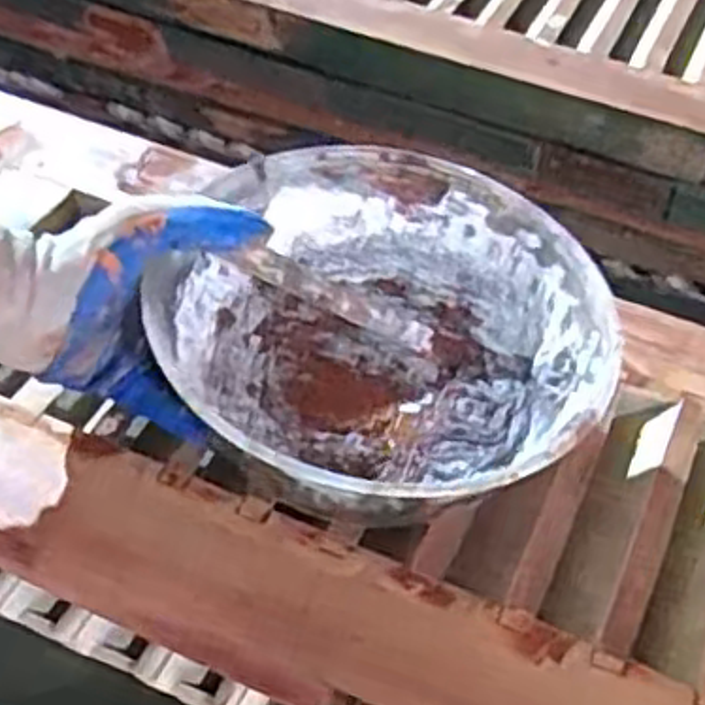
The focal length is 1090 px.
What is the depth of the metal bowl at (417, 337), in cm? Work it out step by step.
Endpoints: (142, 328), (622, 328)
True span ≈ 22.7 cm
Span in pixels = 622 - 142 = 480 px
Distance from the camera = focal length · true span / span in pixels = 1090 · 22.7 / 480 = 51.5 cm
